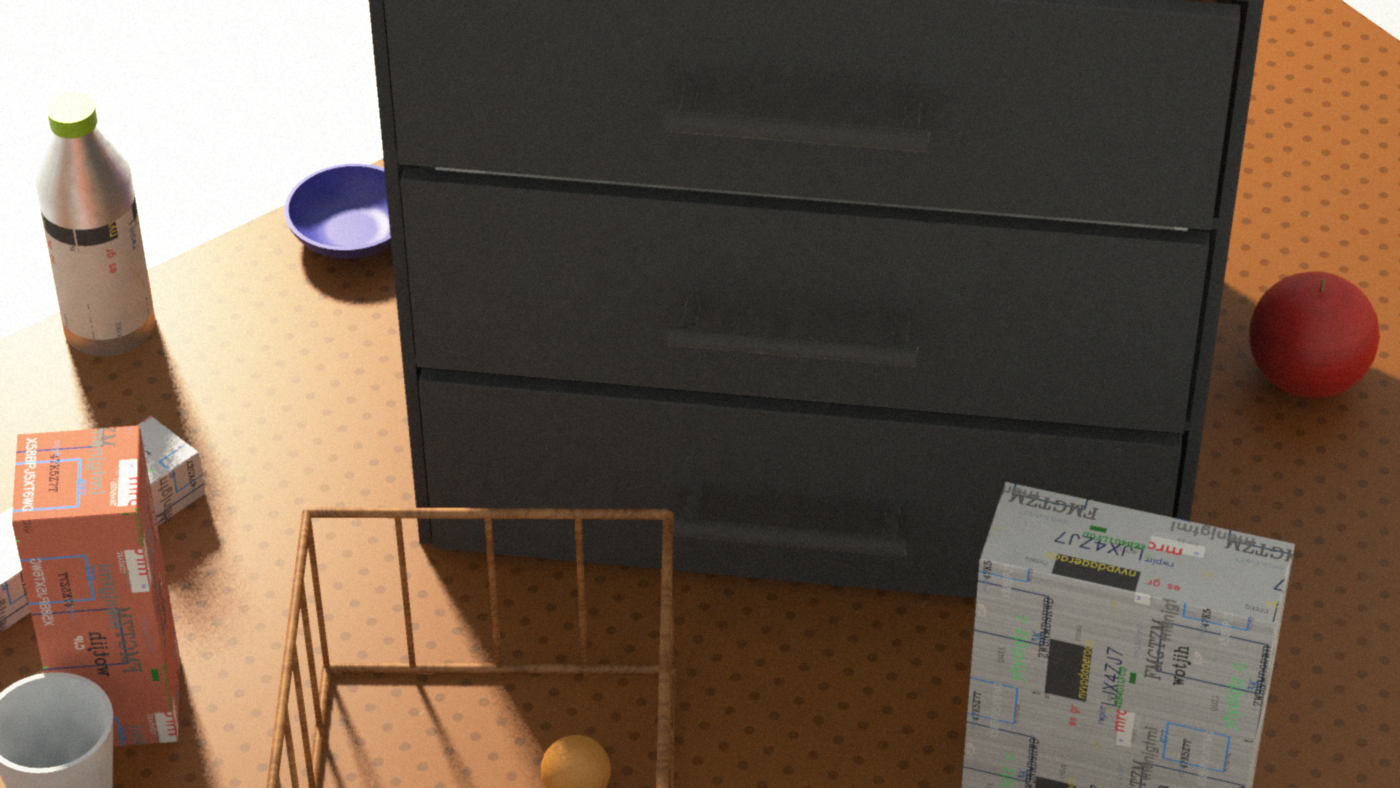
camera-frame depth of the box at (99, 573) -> 186 centimetres.
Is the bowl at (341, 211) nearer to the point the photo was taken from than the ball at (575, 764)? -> Nope.
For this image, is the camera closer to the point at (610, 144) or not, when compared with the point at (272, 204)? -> Yep.
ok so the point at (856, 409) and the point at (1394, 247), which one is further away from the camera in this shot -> The point at (1394, 247).
